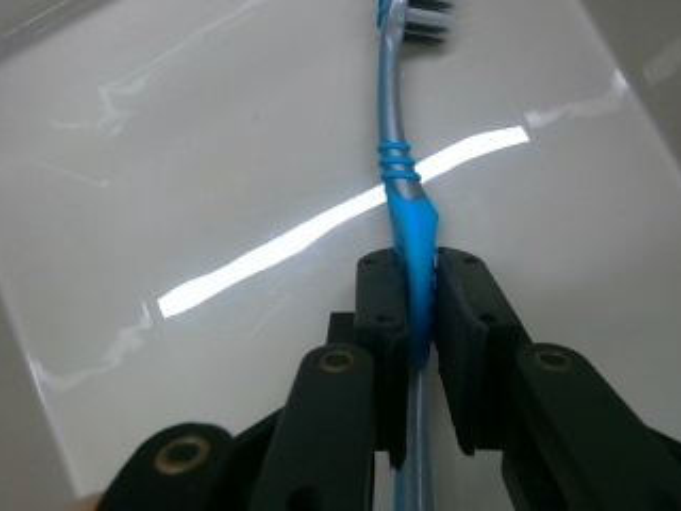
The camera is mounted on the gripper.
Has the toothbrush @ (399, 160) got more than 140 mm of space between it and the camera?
no
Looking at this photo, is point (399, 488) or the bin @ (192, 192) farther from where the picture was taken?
Of point (399, 488) and the bin @ (192, 192), the one with the larger depth is the bin @ (192, 192).
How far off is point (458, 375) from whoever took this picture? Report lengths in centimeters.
Point (458, 375) appears at a camera distance of 7.6 cm.
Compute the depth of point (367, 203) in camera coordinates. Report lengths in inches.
Point (367, 203) lies at roughly 4.6 in from the camera.
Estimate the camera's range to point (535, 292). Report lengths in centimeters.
The depth of point (535, 292) is 10.8 cm.
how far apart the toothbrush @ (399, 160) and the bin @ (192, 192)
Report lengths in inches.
The Euclidean distance from the toothbrush @ (399, 160) to the bin @ (192, 192) measures 2.3 in.
